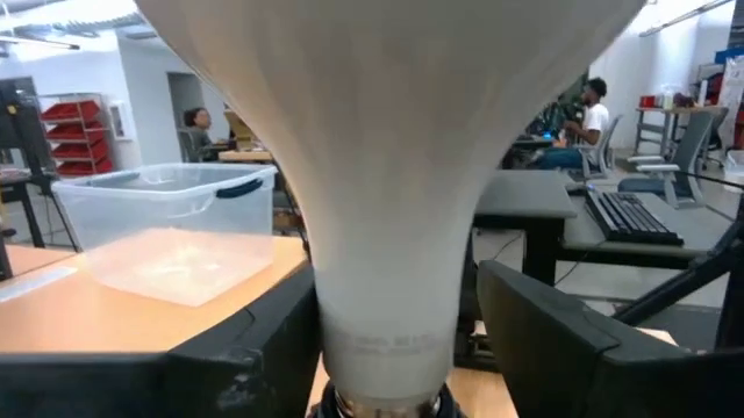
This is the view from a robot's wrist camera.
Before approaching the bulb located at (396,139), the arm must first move 0.3 inches left and 1.8 inches up.
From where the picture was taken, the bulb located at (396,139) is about 2.3 inches away.
